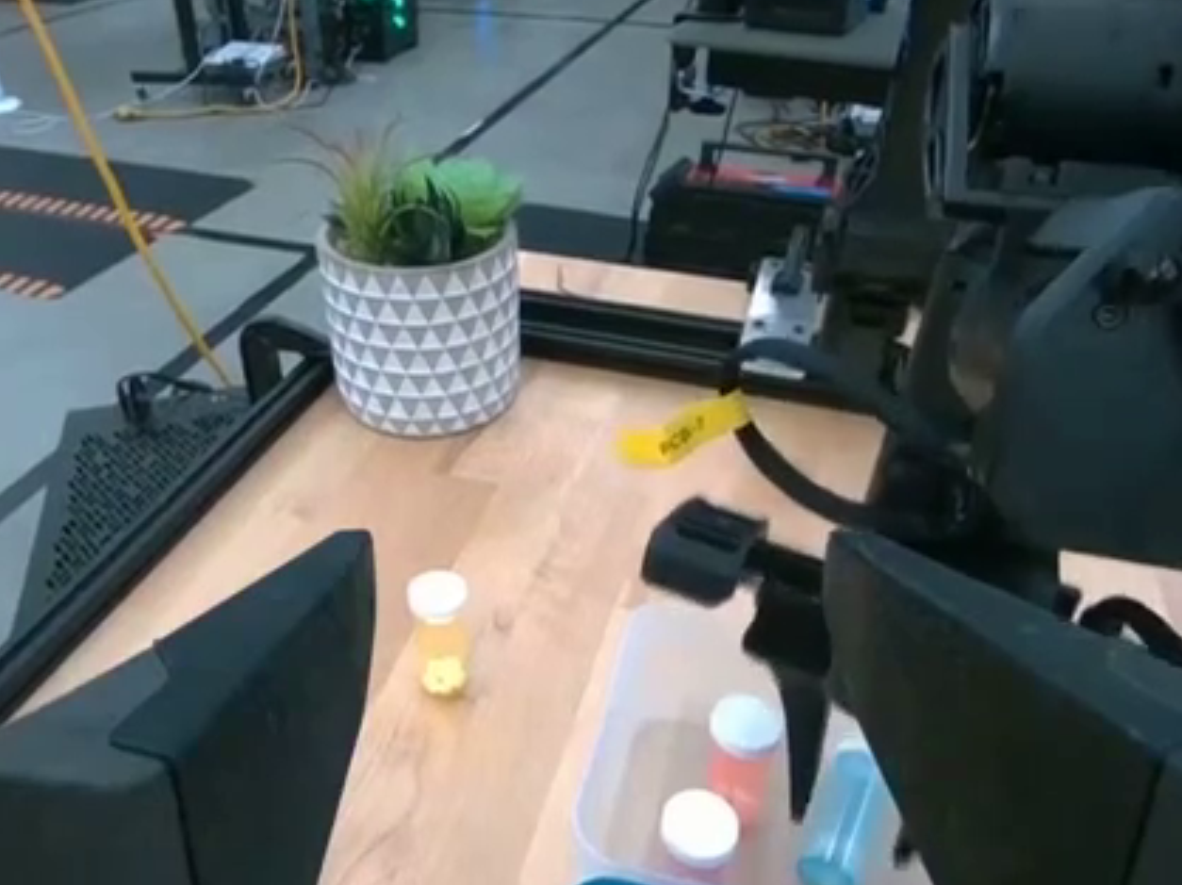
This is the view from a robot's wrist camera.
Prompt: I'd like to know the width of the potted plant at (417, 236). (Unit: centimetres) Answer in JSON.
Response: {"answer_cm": 12.6}

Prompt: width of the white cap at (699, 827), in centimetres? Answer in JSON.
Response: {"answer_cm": 2.6}

